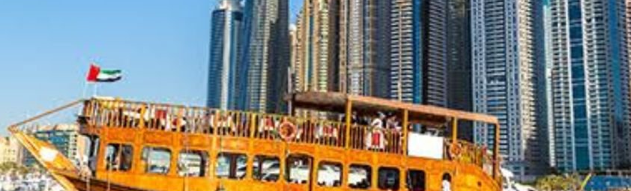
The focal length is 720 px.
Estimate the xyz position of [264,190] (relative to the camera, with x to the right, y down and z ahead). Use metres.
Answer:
(-1.38, 2.60, 19.50)

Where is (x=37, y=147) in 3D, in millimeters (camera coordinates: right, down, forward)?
(-7267, 1353, 18347)

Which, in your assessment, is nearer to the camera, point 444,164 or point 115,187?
point 115,187

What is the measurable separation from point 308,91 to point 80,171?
7065 mm

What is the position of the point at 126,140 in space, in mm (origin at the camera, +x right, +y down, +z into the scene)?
(-4928, 1174, 18423)

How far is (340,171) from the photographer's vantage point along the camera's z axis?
2088 cm

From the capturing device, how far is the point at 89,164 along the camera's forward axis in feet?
62.0

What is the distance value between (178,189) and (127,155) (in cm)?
164

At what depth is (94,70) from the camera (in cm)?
1979

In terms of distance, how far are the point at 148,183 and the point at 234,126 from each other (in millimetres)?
2755

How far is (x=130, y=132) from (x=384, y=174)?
349 inches

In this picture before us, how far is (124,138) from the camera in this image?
18421 millimetres

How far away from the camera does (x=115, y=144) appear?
1836 cm

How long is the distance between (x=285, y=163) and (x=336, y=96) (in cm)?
270

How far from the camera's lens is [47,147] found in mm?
18500

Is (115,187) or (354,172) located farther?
(354,172)

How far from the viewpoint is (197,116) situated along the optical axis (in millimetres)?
19079

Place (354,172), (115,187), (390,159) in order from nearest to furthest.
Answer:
(115,187) < (390,159) < (354,172)

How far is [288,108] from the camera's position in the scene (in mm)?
22986

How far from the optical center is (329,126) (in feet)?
67.9

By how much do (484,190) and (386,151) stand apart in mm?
4224

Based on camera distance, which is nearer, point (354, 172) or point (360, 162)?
point (360, 162)

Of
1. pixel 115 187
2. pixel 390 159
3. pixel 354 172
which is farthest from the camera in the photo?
pixel 354 172
